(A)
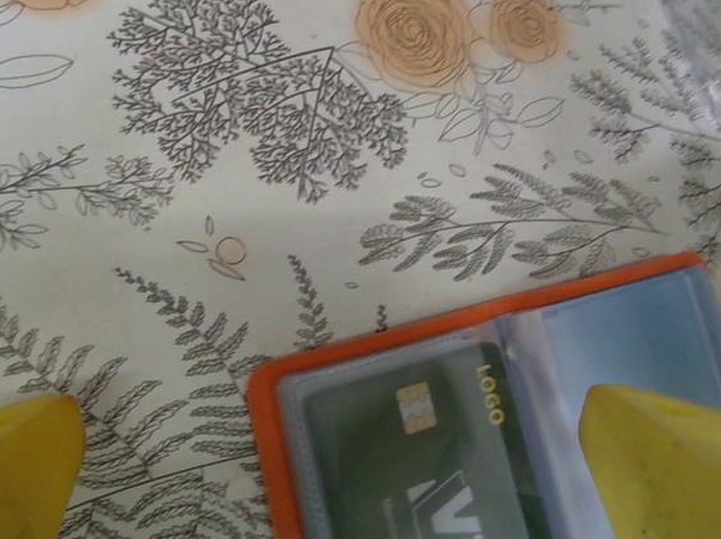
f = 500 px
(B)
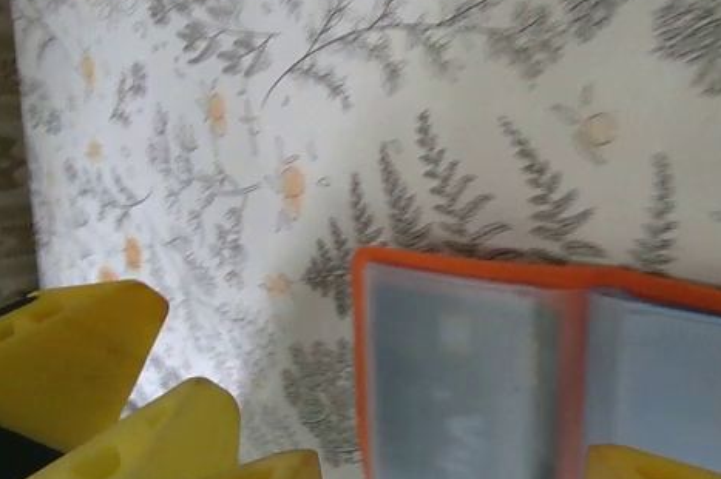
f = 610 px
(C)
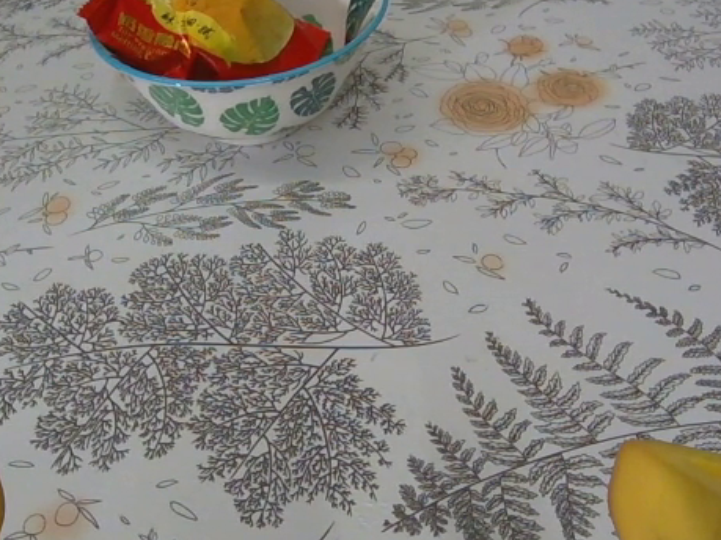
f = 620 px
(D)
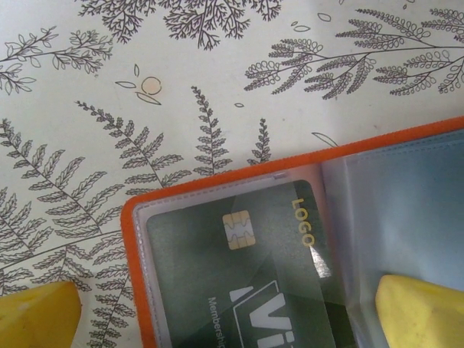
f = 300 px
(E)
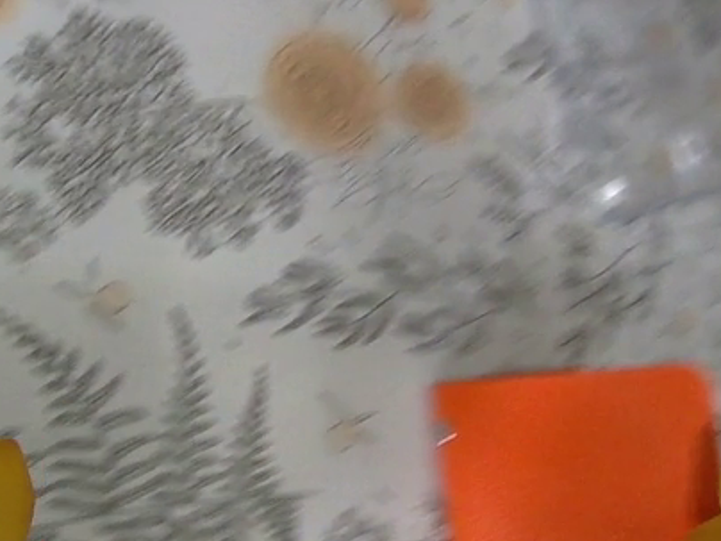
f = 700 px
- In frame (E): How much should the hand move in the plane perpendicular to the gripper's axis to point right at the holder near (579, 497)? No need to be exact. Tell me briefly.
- Adjust 6cm to the right and 9cm down.
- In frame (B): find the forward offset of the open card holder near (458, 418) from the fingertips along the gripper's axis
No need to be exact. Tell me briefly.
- 6cm in the pointing direction.
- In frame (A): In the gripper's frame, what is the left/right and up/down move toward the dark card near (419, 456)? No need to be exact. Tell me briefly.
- Approximately 2cm to the right and 3cm down.
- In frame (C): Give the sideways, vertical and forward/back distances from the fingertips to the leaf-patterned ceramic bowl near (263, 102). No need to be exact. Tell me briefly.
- Roughly 1cm to the left, 2cm up and 16cm forward.
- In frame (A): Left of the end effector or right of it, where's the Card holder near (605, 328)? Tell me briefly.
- Right.
